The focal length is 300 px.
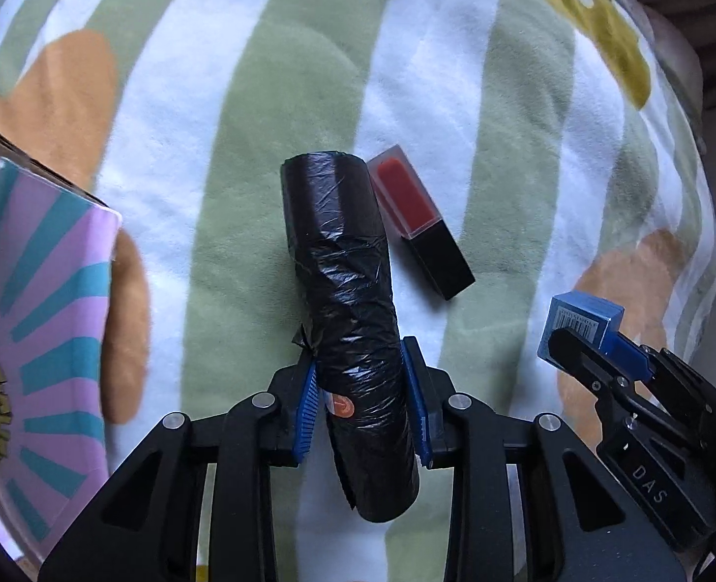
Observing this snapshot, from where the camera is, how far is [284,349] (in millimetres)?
151

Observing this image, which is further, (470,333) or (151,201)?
(470,333)

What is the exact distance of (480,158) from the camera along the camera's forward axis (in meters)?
0.16

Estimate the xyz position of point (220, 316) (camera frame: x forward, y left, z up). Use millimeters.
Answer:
(141, 69, -14)

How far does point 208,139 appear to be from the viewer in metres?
0.13

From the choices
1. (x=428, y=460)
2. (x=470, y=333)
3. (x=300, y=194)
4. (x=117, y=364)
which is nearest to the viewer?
(x=428, y=460)

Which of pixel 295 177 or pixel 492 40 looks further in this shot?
pixel 492 40

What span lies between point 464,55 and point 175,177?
18.2 centimetres

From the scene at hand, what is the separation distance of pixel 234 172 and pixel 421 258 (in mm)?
102

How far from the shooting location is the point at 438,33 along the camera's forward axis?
129mm

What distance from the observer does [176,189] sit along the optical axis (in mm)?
128

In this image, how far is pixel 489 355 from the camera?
7.17 inches

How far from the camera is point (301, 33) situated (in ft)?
0.40

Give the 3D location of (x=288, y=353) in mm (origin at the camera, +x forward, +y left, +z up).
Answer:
(151, 35, -33)

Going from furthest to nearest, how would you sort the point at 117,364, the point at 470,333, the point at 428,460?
1. the point at 470,333
2. the point at 117,364
3. the point at 428,460

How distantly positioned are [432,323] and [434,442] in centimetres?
10.3

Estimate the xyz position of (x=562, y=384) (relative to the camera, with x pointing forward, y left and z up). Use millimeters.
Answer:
(211, -177, -85)

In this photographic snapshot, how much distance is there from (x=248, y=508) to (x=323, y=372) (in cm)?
5.3

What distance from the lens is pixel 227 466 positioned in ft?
0.18

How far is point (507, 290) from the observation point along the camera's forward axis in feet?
0.59

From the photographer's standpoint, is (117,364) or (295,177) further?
(117,364)

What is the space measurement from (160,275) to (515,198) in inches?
8.37

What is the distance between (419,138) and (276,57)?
0.306 feet
